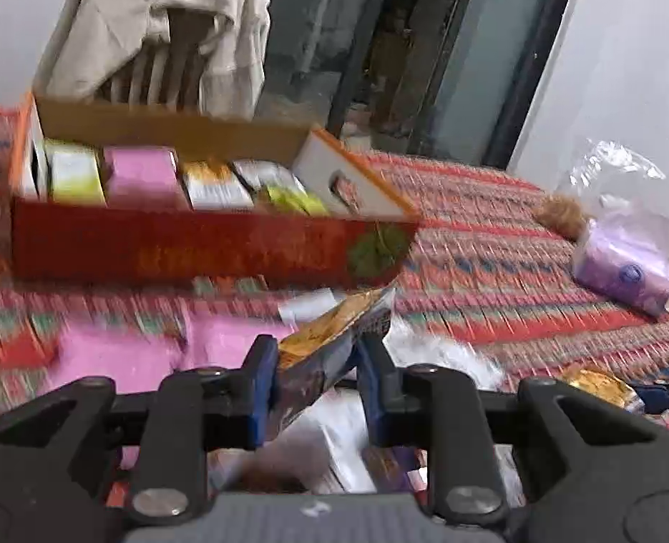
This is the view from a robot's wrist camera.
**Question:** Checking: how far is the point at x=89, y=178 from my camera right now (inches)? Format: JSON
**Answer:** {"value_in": 16.5}

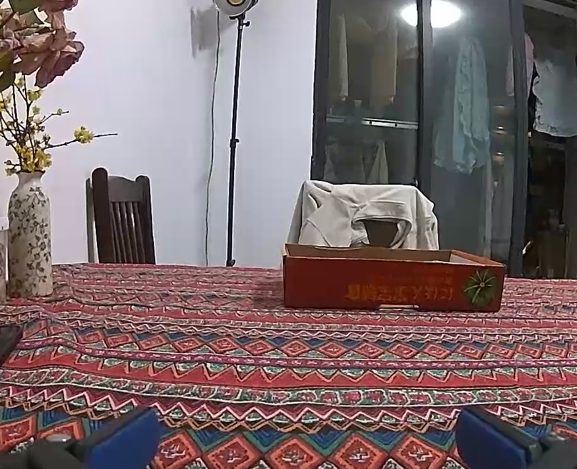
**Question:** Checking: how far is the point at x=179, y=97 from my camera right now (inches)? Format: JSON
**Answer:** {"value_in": 71.9}

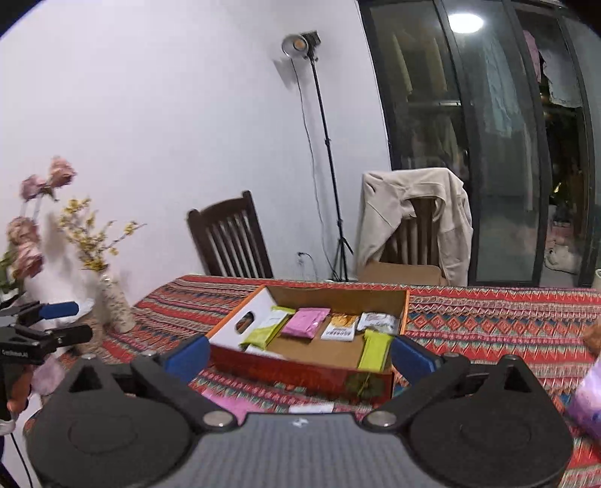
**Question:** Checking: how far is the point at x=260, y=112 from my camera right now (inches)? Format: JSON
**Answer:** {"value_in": 53.6}

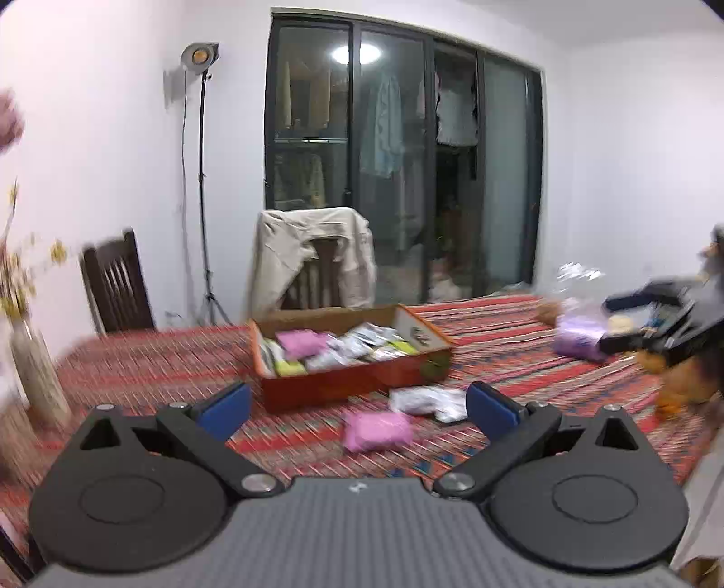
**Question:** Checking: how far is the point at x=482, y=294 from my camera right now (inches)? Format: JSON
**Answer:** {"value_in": 109.2}

